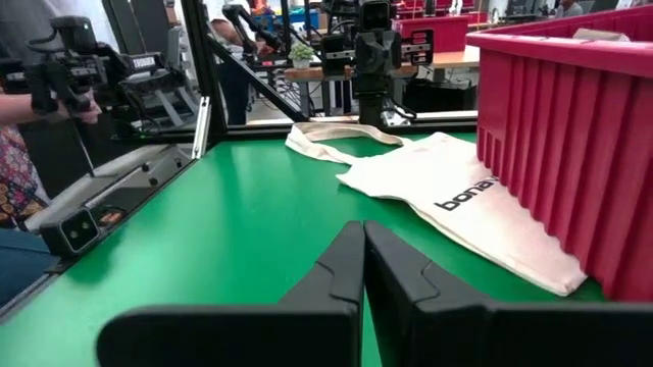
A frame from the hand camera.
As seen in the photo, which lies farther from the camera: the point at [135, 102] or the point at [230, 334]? point at [135, 102]
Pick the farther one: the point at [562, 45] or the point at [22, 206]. point at [22, 206]
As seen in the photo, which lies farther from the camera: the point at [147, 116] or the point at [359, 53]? point at [147, 116]
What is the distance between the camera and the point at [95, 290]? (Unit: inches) 13.3
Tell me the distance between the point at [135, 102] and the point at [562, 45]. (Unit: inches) 36.4
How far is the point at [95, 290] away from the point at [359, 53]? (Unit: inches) 19.3
